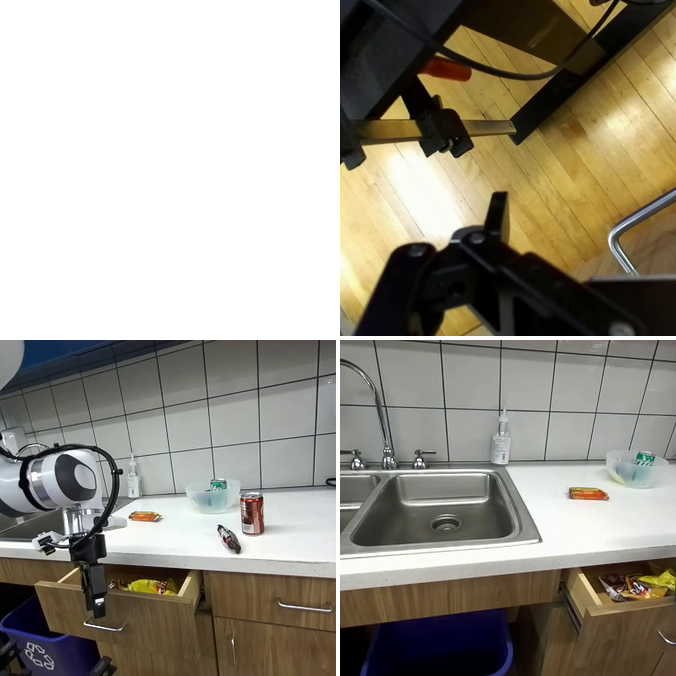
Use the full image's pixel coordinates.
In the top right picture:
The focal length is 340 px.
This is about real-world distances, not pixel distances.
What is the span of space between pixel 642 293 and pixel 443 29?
7.32 inches

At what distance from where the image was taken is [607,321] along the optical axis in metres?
0.070

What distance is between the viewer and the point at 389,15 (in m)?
0.214

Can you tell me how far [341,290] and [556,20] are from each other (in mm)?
1490

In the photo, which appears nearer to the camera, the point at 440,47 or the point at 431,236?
the point at 440,47

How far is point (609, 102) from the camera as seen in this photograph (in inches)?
35.12

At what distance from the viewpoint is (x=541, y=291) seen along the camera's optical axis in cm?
8.4

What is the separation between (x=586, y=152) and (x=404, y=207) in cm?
74.2

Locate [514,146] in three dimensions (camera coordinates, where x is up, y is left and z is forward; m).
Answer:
(0.065, -0.019, 1.041)

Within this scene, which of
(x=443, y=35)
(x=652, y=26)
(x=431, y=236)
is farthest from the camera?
(x=431, y=236)

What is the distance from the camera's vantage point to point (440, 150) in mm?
289

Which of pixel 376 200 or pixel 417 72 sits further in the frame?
pixel 376 200

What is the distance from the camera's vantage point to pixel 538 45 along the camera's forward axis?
0.509 metres

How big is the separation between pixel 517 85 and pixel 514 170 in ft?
0.833

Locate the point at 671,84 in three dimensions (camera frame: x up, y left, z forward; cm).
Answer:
(20.8, -40.5, 81.8)

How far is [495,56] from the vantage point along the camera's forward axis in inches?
42.08

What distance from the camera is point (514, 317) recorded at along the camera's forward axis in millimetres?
101
